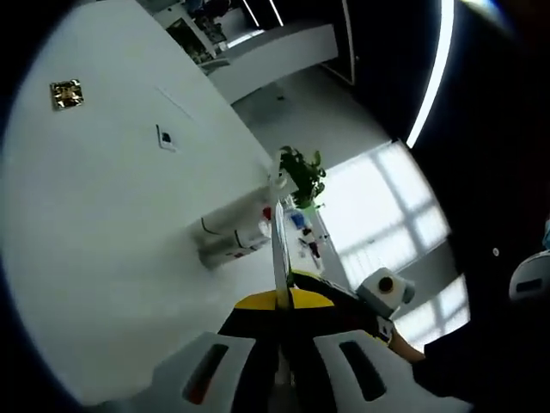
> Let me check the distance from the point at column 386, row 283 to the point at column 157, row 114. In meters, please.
0.53 metres
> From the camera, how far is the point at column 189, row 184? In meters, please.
0.33 metres
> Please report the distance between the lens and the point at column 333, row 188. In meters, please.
2.51 metres
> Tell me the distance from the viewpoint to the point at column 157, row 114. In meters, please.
0.29 metres
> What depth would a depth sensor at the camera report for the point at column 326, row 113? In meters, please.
2.79 metres
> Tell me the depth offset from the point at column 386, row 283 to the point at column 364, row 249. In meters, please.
1.95 metres
